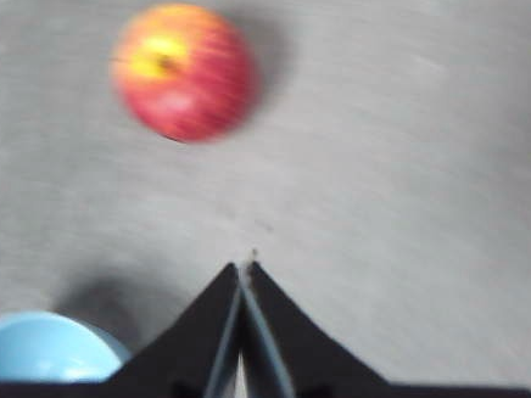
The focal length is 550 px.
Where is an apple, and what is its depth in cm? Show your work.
Pixel: (183, 71)
Edge pixels: (151, 130), (219, 16)
Size in the image = sqrt((219 - 151)^2 + (130 - 16)^2) = 133 px
Physical size ≈ 7.1 cm
Distance from the camera = focal length * physical size / size in the image = 550 * 7.1 / 133 = 29.4 cm
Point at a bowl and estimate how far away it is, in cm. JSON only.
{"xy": [32, 352], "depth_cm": 32.2}
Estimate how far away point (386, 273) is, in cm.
29.5
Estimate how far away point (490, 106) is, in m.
0.296
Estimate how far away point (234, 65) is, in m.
0.287
